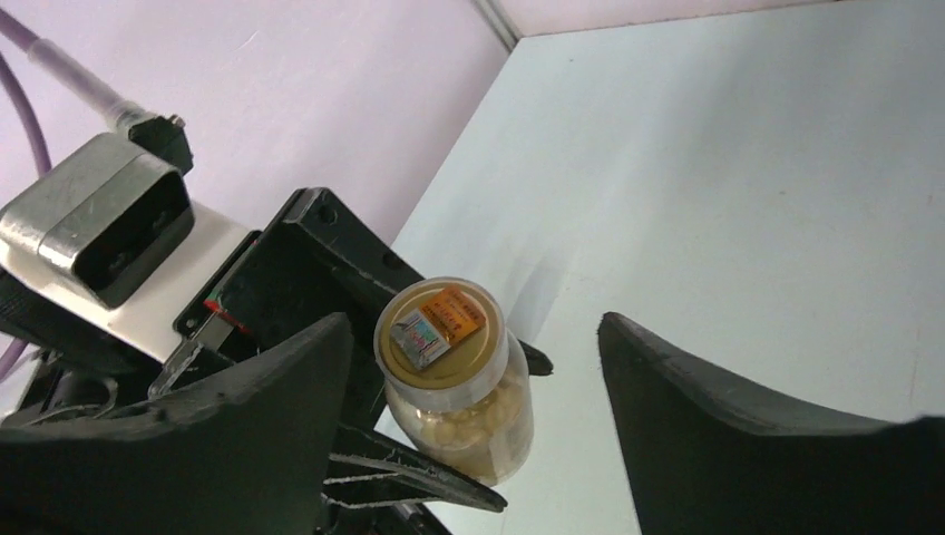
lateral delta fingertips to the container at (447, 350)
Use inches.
0.3 left
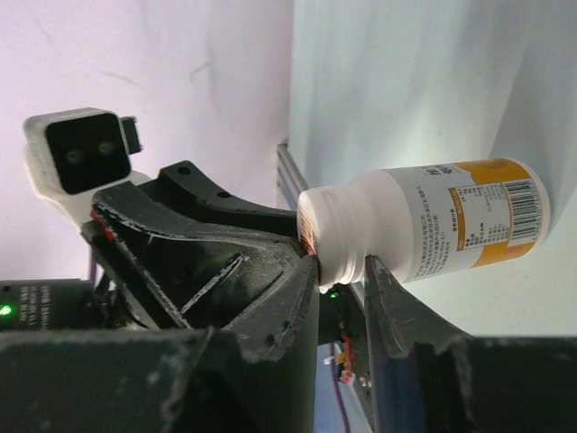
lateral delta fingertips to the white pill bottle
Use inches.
1.6 right
